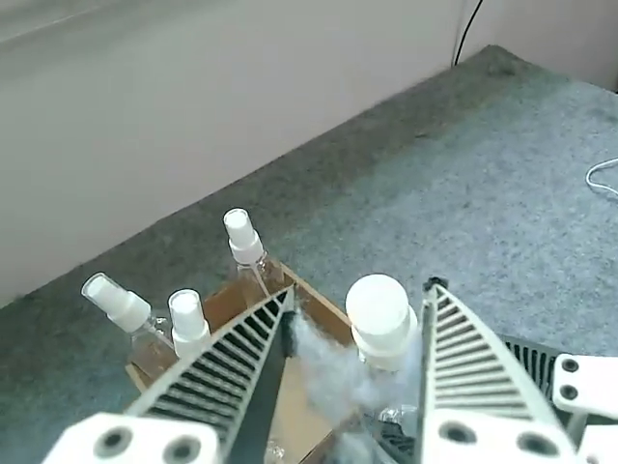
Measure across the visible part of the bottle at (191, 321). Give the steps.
Physical size ≈ 1.7 cm
Opposite edges: (173, 325), (203, 319)
Apparent size = √((203 − 173)² + (325 − 319)²) = 31 px
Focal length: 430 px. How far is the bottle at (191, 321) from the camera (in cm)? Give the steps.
Depth = focal length × physical size / apparent size = 430 × 1.7 / 31 = 23.6 cm
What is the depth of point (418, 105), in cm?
61.0
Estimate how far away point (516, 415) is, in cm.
7.8
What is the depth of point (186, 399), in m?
0.087
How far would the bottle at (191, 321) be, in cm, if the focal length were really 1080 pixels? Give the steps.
Depth = focal length × physical size / apparent size = 1080 × 1.7 / 31 = 59.2 cm
